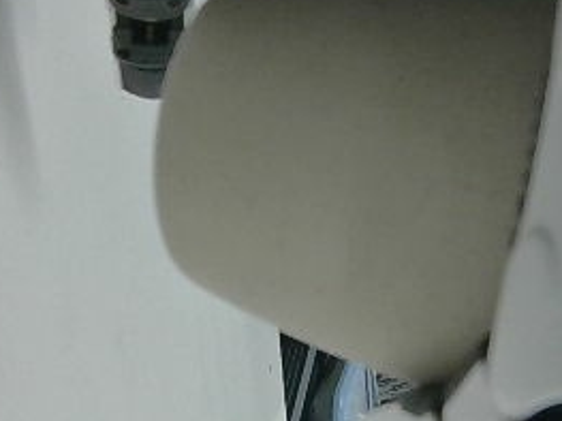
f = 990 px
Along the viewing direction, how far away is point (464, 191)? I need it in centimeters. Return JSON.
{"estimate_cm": 10.2}

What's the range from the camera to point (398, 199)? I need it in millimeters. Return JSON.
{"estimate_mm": 106}

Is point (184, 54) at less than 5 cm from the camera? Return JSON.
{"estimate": false}

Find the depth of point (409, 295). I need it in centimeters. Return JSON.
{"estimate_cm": 10.7}

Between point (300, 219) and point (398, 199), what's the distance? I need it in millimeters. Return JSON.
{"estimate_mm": 13}

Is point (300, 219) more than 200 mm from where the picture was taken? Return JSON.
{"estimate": false}

